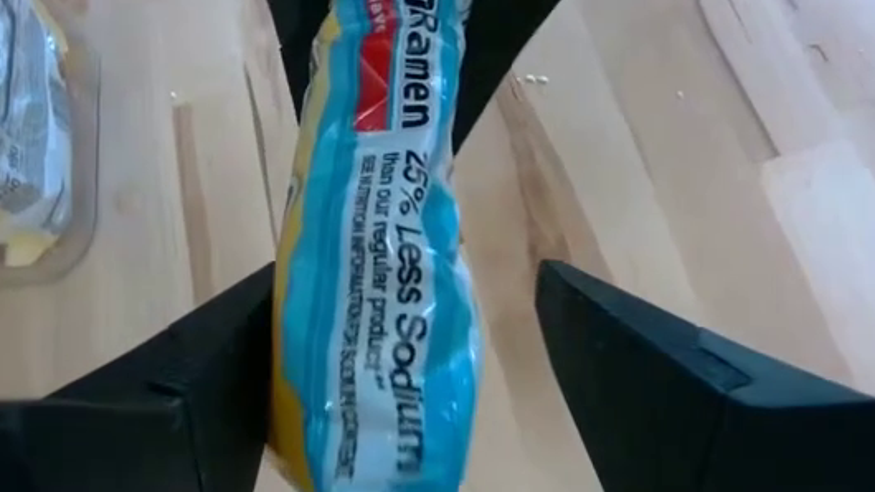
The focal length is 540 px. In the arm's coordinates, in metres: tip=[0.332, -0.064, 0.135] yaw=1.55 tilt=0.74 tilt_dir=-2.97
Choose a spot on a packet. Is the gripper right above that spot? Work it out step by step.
Packet: at (373, 307)
Where the gripper would land: (429, 293)
Error right in the image ≈ -0.004 m
Error up in the image ≈ -0.009 m
Image right, in the arm's axes = (cos(yaw), sin(yaw)) = (cos(1.55), sin(1.55)) = (0.021, 1.000)
Image up, in the arm's axes = (-sin(yaw), cos(yaw)) = (-1.000, 0.021)
Move = error right × image right + error up × image up = -0.004 × (0.021, 1.000) + (-0.009) × (-1.000, 0.021) = (0.009, -0.004) m
Target = tip + move = (0.332, -0.064) + (0.009, -0.004) = (0.341, -0.068) m
Length of the move = √(0.009² + (-0.004)²) = 0.010 m
Lined up (within 0.02 m)? 0.010 < 0.02, so yes
